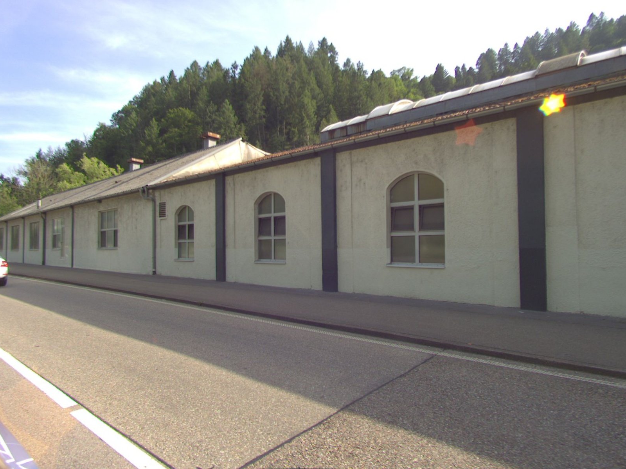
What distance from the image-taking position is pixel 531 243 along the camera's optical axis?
7.54 metres

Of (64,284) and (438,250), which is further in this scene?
(64,284)

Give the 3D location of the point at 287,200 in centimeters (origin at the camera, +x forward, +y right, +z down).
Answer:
(1174, -78, -100)

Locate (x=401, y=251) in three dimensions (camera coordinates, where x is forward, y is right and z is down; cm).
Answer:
(971, 218, 42)

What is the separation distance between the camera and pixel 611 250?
6.85 meters

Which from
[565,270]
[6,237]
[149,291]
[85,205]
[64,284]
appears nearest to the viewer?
[565,270]

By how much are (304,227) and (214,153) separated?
10.5 metres

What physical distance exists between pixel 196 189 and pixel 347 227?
7.24 m

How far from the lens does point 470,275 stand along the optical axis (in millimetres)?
8366

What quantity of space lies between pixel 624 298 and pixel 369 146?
19.5 ft

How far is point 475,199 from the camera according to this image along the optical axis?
8308 mm

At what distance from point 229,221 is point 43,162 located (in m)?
78.7

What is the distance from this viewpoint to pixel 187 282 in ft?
43.7

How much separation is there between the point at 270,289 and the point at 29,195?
79.2m

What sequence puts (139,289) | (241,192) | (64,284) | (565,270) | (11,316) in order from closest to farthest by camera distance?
(565,270), (11,316), (139,289), (241,192), (64,284)

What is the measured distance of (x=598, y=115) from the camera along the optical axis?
7.01 metres

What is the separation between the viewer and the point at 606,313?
680 cm

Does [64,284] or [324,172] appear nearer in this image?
[324,172]

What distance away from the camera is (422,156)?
9065 millimetres

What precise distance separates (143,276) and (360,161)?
1091 cm

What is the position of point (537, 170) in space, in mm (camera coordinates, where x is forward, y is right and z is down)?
(7474, 4229, -1185)

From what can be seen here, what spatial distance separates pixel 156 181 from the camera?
17.4 metres

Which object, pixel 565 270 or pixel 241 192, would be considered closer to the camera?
pixel 565 270
